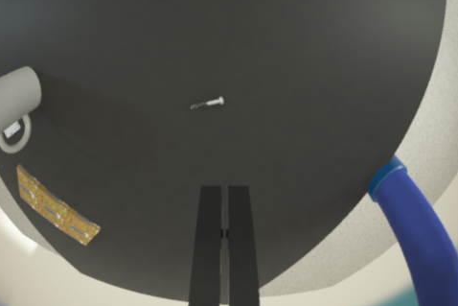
* **the surface at (x=275, y=38) offset left or right of the jaws:** Right by 1.8 inches.
* **the book left or right of hand:** Left.
* **nearer to end effector the bolt vs the mug:** The bolt.
* **claw tip to the surface at (x=83, y=92) distance:** 7.7 inches.
* **forward reach from the fingertips to the book:** 3.5 inches.
